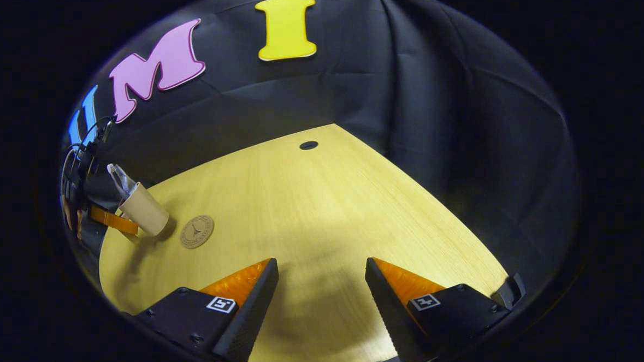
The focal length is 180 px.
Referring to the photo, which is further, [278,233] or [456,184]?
[456,184]

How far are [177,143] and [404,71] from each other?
0.768m

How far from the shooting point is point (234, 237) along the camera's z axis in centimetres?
25.8

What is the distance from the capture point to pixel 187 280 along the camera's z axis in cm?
17.8

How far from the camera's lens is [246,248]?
0.775 feet

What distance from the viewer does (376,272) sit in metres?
0.114

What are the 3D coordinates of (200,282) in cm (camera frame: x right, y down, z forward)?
(-18.7, 17.6, 17.9)

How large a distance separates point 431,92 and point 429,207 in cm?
39.6

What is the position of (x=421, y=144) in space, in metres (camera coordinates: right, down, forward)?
(0.318, -0.132, 0.489)

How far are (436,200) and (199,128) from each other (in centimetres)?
63.6

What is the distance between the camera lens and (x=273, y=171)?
408 mm

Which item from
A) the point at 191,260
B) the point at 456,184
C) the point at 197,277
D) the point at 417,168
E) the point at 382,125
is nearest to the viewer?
the point at 197,277

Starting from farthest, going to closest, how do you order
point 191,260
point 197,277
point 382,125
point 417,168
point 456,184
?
point 382,125, point 417,168, point 456,184, point 191,260, point 197,277

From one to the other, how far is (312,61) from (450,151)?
508 mm

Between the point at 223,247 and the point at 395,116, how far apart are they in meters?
0.625

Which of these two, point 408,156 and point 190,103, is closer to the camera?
point 190,103

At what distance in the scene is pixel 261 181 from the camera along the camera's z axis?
1.255 feet

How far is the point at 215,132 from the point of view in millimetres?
464

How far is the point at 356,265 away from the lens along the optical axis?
7.64 inches

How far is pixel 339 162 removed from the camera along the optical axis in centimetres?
39.5

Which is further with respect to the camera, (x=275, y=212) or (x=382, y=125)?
(x=382, y=125)

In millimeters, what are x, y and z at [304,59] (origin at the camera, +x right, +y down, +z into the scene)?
(-48, -404, 397)

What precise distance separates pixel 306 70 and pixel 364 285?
57.9 cm
